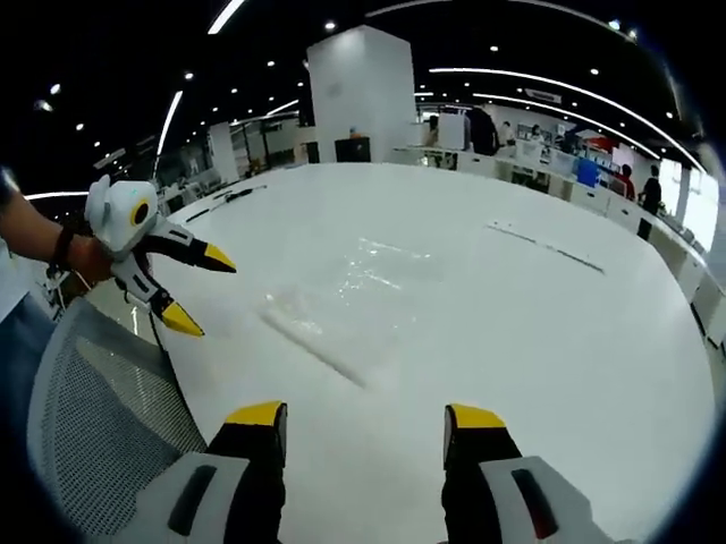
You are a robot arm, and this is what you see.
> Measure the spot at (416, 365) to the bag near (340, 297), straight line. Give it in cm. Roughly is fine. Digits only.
13
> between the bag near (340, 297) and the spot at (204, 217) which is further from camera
spot at (204, 217)
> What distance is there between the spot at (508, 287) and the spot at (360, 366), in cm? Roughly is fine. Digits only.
23
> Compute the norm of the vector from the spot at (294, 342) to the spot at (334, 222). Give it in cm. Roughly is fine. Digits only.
34
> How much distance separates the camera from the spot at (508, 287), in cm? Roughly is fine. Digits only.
29
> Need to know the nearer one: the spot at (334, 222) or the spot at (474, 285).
spot at (474, 285)
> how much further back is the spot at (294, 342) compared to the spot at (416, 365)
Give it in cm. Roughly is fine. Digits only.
3
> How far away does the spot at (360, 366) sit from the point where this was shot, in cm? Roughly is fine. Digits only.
22
